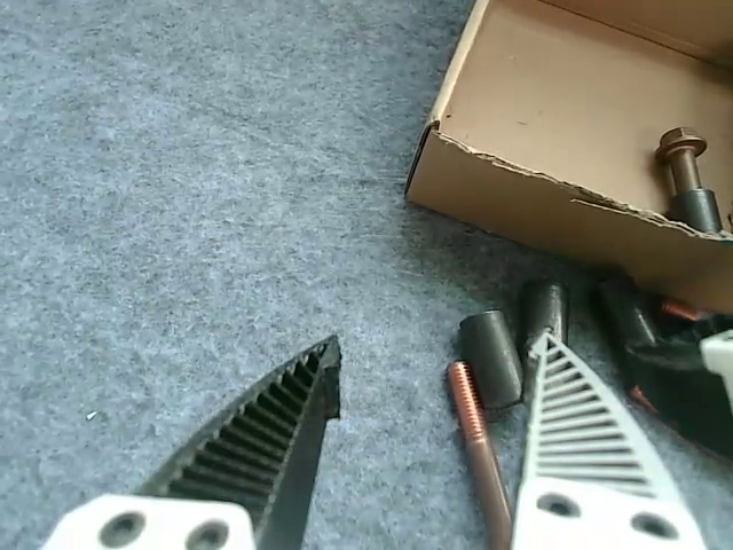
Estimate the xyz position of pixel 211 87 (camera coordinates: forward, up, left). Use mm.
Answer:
(242, 87, 72)

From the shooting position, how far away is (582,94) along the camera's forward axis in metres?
0.26

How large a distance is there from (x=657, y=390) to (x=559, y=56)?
173 mm

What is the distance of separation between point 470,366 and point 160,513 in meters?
0.14

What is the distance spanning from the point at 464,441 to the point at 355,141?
5.41 inches

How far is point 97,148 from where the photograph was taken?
22.3 centimetres

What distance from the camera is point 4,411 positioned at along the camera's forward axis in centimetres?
17.8

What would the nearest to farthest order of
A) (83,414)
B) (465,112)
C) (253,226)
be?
(83,414) → (253,226) → (465,112)

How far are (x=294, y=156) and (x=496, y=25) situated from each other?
0.13 meters

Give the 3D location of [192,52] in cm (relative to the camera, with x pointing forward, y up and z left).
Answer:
(25.0, 10.7, 8.3)

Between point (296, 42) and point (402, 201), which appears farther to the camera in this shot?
point (296, 42)

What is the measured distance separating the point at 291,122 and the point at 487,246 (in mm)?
106

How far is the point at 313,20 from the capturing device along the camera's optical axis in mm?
265

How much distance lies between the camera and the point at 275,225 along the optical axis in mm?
217

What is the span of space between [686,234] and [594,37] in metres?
0.15

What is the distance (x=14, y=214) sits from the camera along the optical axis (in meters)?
0.21

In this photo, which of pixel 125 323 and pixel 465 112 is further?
pixel 465 112

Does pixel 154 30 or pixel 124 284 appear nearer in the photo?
pixel 124 284

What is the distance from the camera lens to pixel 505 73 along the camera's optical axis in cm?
26.0

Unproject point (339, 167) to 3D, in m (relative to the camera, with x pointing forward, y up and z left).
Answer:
(0.231, 0.047, 0.012)

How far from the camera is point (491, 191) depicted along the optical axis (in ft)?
0.64

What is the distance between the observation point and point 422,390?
195 mm

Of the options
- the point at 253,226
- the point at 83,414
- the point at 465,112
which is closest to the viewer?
the point at 83,414
